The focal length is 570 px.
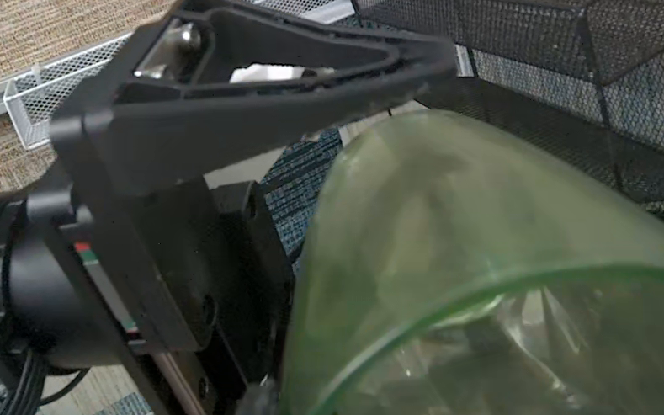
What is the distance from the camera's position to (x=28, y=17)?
55.3cm

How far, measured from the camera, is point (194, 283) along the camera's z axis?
0.16 meters

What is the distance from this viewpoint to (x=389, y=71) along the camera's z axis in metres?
0.14

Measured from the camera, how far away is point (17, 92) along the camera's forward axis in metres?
0.53

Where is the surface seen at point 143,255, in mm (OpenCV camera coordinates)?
(-46, 10, 137)

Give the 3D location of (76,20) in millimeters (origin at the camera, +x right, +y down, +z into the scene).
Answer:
(-279, -190, 575)

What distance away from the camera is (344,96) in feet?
0.42

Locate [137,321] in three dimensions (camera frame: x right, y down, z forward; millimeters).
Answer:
(-52, 27, 153)

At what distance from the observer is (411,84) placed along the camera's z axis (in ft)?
0.44

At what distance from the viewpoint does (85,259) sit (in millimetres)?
142

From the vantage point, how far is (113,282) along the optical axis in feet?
0.47

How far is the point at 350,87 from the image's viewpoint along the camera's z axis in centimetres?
13.0
